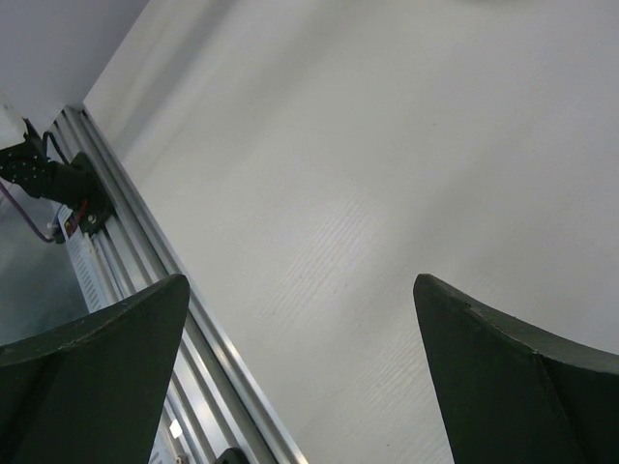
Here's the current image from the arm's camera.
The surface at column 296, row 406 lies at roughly 33.2 centimeters from the camera.
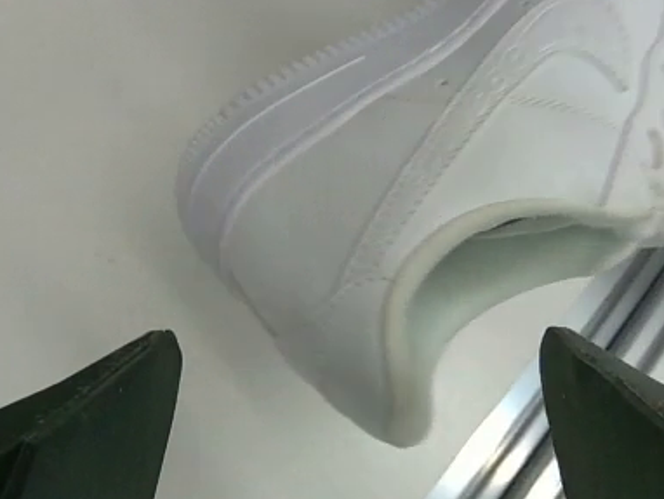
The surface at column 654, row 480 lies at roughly 8.9 centimeters from the camera.
